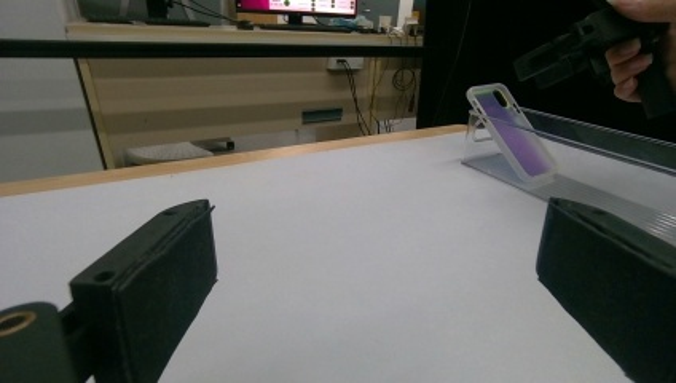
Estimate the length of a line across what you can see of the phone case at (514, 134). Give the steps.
Physical span ≈ 15.3 cm
Endpoints: (481, 84), (544, 180)
Apparent span = sqrt((544 - 481)^2 + (180 - 84)^2) = 115 px
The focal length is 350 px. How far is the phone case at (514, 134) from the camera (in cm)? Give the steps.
Depth = focal length * physical span / apparent span = 350 * 15.3 / 115 = 46.6 cm
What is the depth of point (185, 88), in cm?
130.2
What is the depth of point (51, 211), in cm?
31.1
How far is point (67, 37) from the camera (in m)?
1.05
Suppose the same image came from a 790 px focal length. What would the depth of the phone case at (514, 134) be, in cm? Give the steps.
Depth = focal length * physical span / apparent span = 790 * 15.3 / 115 = 105.1 cm
